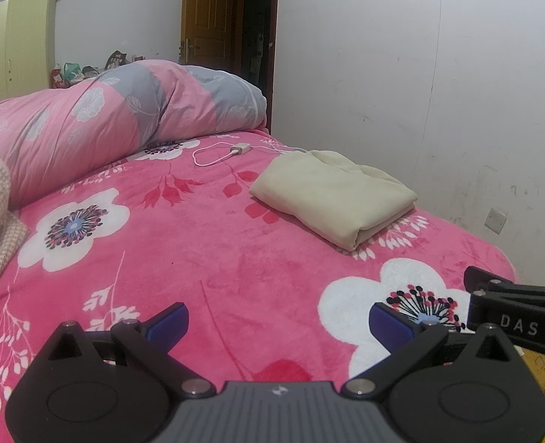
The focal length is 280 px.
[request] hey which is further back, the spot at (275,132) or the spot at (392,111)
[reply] The spot at (275,132)
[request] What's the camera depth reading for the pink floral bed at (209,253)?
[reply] 394 millimeters
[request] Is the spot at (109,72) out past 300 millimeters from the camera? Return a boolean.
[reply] True
